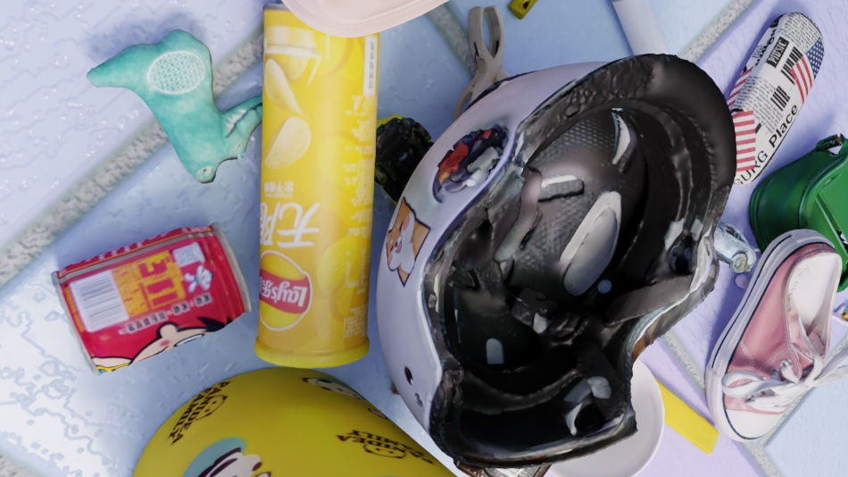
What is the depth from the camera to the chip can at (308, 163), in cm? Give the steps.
Opposite edges: (320, 31), (313, 367)
Physical size parallel to the image plane: about 20.7 cm
Size in the image = sqrt((320 - 313)^2 + (367 - 31)^2) = 336 px
Focal length: about 820 px
Distance = focal length * physical size / size in the image = 820 * 20.7 / 336 = 50.5 cm
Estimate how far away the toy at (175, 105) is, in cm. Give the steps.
Opposite edges: (126, 48), (243, 155)
Physical size parallel to the image plane: about 9.5 cm
Size in the image = sqrt((243 - 126)^2 + (155 - 48)^2) = 159 px
Distance = focal length * physical size / size in the image = 820 * 9.5 / 159 = 49.0 cm
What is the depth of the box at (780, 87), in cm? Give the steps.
Opposite edges: (818, 30), (735, 182)
Physical size parallel to the image plane: about 15.4 cm
Size in the image = sqrt((818 - 735)^2 + (182 - 30)^2) = 173 px
Distance = focal length * physical size / size in the image = 820 * 15.4 / 173 = 73.0 cm
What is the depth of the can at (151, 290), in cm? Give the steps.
Opposite edges: (73, 325), (237, 262)
Physical size parallel to the image plane: about 10.4 cm
Size in the image = sqrt((237 - 73)^2 + (325 - 262)^2) = 176 px
Distance = focal length * physical size / size in the image = 820 * 10.4 / 176 = 48.5 cm
